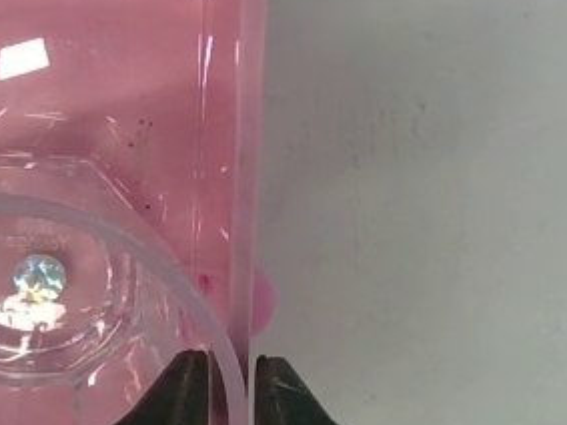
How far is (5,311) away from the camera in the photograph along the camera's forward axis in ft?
0.698

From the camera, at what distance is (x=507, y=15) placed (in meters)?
0.213

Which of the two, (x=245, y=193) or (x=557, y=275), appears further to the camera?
(x=557, y=275)

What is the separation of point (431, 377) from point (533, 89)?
88 millimetres

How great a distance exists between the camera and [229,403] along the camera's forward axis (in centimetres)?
16.5

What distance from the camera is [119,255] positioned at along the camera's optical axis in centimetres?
21.5

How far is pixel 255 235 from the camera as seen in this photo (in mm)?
216

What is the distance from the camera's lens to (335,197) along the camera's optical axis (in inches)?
8.56

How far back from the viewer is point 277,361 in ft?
0.445

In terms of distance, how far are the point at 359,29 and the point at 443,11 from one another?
0.023 m

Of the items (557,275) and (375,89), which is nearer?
(375,89)

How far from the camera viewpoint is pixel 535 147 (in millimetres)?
224

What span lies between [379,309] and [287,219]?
3.9cm

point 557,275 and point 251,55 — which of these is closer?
point 251,55

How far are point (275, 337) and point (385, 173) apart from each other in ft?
0.182

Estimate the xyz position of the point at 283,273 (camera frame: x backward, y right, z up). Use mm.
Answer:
(-220, 0, -17)

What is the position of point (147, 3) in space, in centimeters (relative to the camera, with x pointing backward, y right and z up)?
(-20.8, -3.6, 5.4)

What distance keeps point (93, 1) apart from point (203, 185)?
5.6 cm

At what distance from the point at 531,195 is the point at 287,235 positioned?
2.78 inches

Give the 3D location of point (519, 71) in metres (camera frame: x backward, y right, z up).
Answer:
(-0.218, 0.063, 0.037)

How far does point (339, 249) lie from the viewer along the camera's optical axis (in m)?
0.221
